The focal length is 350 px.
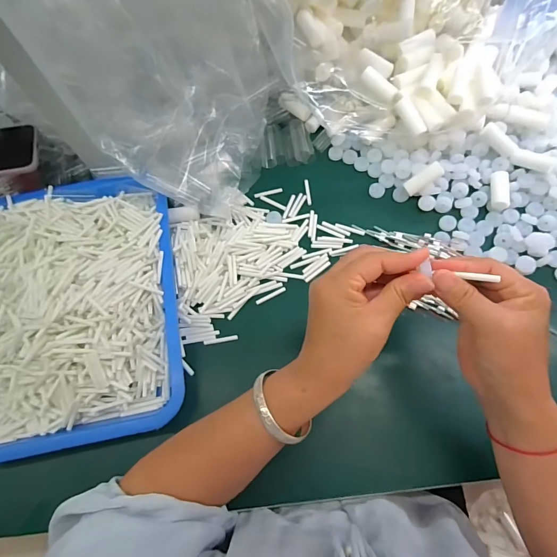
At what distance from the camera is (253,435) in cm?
30.4

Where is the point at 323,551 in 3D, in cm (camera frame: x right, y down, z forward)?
(3.3, 20.1, 25.6)

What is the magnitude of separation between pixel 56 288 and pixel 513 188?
1.890 feet

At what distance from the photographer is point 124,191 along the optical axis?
1.537ft

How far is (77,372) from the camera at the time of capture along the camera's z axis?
368 mm

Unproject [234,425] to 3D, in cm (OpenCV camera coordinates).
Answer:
(-3.9, 12.8, 30.4)

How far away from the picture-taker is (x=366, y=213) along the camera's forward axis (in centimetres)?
47.4

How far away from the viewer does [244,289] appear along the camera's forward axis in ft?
1.425

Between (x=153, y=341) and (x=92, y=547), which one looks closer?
(x=92, y=547)

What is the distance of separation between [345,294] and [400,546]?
0.657 ft

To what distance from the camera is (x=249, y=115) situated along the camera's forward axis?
0.468 meters

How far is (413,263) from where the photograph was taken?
0.841 ft

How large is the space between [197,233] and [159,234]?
47 millimetres

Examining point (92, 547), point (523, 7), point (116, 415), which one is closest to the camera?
point (92, 547)

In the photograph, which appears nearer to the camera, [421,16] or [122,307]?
[122,307]

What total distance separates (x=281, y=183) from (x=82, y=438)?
390 millimetres

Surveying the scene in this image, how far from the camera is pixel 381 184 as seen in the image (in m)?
0.486

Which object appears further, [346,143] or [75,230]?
[346,143]

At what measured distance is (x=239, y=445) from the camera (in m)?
0.299

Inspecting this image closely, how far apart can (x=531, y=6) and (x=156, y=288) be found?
1.832 ft

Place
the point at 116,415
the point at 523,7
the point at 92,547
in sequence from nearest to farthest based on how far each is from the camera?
the point at 92,547, the point at 116,415, the point at 523,7

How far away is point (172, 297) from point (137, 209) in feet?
0.433

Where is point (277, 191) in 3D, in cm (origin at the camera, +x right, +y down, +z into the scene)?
(-0.2, -12.4, 49.3)
